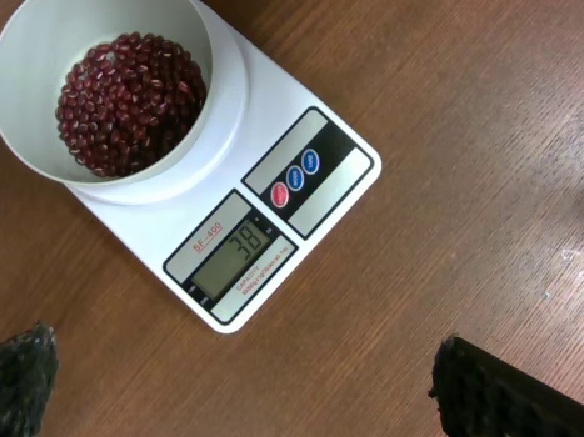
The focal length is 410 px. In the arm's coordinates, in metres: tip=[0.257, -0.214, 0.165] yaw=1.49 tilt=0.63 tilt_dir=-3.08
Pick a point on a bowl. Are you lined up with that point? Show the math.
Bowl: pixel (69, 19)
Where the gripper would land if it went straight down: (278, 309)
Error right in the image ≈ -0.117 m
Error up in the image ≈ 0.165 m
Image right, in the arm's axes = (cos(yaw), sin(yaw)) = (cos(1.49), sin(1.49)) = (0.081, 0.997)
Image up, in the arm's axes = (-sin(yaw), cos(yaw)) = (-0.997, 0.081)
Move = error right × image right + error up × image up = -0.117 × (0.081, 0.997) + 0.165 × (-0.997, 0.081) = (-0.174, -0.103) m
Goal = tip + move = (0.257, -0.214) + (-0.174, -0.103) = (0.083, -0.317) m
Length of the move = √((-0.174)² + (-0.103)²) = 0.202 m
Lined up (within 0.02 m)? 0.202 ≥ 0.02, so no
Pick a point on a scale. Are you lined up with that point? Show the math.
Scale: pixel (221, 222)
Where the gripper would land if it went straight down: (278, 309)
Error right in the image ≈ -0.034 m
Error up in the image ≈ 0.053 m
Image right, in the arm's axes = (cos(yaw), sin(yaw)) = (cos(1.49), sin(1.49)) = (0.081, 0.997)
Image up, in the arm's axes = (-sin(yaw), cos(yaw)) = (-0.997, 0.081)
Move = error right × image right + error up × image up = -0.034 × (0.081, 0.997) + 0.053 × (-0.997, 0.081) = (-0.056, -0.030) m
Goal = tip + move = (0.257, -0.214) + (-0.056, -0.030) = (0.201, -0.244) m
Length of the move = √((-0.056)² + (-0.030)²) = 0.064 m
Lined up (within 0.02 m)? 0.064 ≥ 0.02, so no
